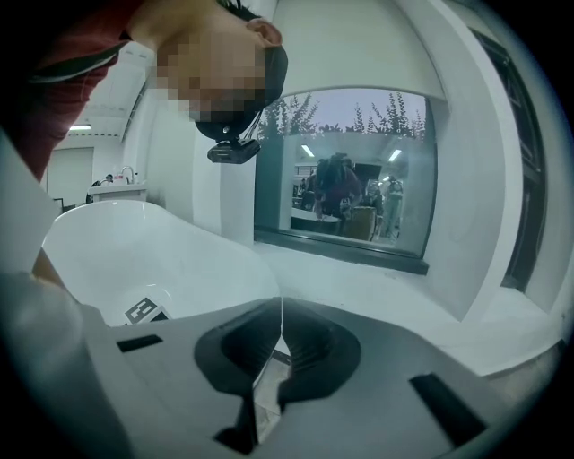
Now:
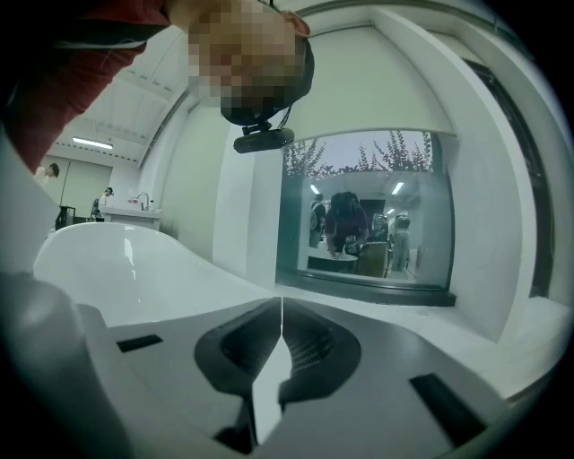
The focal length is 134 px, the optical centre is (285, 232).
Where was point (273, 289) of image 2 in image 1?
[252, 246]
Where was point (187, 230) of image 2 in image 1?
[174, 197]
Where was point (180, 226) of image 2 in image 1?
[166, 194]
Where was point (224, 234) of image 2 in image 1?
[201, 196]
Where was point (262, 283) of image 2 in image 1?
[241, 240]
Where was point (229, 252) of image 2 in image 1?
[206, 212]
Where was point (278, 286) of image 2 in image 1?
[257, 243]
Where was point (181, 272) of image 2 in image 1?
[168, 236]
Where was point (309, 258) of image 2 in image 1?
[292, 219]
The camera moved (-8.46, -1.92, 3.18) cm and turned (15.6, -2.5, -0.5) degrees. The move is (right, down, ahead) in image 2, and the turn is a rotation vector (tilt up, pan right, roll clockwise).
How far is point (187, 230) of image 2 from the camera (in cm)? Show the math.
Match in image 1: (174, 197)
Lens distortion: too large to triangulate
Depth by eye ≈ 92.5 cm
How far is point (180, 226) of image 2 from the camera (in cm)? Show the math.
Match in image 1: (166, 194)
Lens distortion: too large to triangulate
Depth by eye ≈ 99.6 cm
